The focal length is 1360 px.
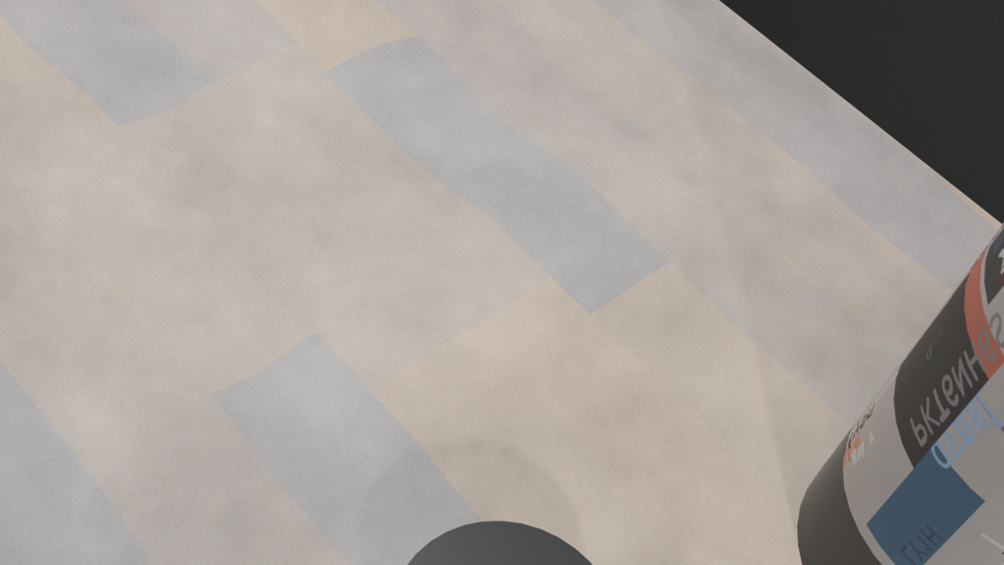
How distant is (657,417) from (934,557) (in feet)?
0.37

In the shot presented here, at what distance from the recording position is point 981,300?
34.9cm

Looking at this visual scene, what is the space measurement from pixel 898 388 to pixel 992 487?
0.149ft

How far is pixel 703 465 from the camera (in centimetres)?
46.1

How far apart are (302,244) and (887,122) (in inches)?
48.51

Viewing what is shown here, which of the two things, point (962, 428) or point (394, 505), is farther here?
point (394, 505)

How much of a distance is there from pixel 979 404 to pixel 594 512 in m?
0.14

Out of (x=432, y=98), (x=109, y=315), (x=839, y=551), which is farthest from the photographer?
(x=432, y=98)

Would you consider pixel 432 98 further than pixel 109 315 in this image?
Yes

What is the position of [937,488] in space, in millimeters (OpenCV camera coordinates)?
(119, 56, 372)

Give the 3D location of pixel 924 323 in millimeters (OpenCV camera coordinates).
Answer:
(162, 16, 520)

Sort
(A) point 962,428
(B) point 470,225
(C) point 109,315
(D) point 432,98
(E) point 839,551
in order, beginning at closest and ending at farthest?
1. (A) point 962,428
2. (E) point 839,551
3. (C) point 109,315
4. (B) point 470,225
5. (D) point 432,98

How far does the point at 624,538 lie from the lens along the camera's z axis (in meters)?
0.44

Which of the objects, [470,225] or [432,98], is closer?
[470,225]

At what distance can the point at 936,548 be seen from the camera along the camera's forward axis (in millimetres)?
382

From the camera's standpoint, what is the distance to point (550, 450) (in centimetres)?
45.3

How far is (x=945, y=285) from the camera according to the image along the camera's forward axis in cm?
53.5

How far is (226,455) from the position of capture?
42.9 cm

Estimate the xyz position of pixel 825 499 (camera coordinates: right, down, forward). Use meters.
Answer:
(0.103, 0.069, 0.433)

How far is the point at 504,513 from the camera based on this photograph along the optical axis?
43.6cm

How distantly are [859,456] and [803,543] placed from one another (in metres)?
0.05

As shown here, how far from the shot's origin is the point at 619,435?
462 mm

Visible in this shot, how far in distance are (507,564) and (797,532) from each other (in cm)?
10.8
